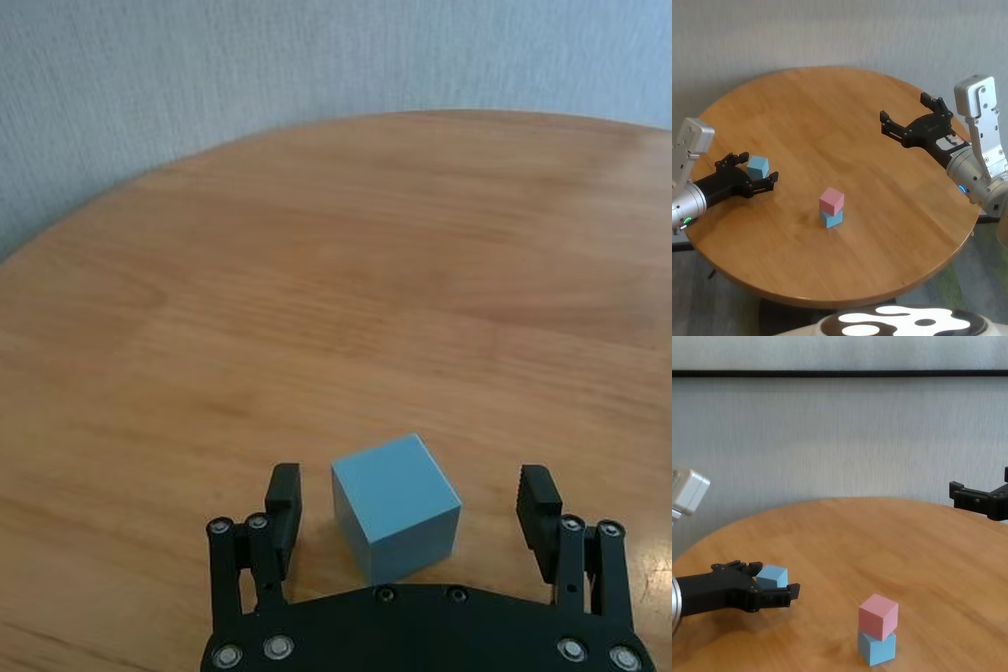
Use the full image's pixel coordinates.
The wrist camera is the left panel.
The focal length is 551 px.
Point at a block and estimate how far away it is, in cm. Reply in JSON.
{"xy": [395, 505], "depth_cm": 15.9}
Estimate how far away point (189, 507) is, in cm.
19.3
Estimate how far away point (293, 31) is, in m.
0.436
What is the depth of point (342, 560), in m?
0.178
